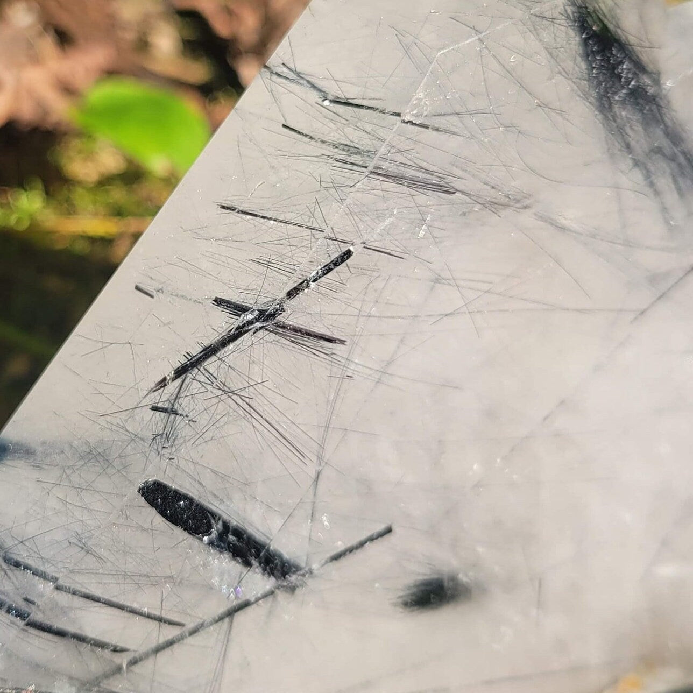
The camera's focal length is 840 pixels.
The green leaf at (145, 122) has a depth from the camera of 12.9 cm.
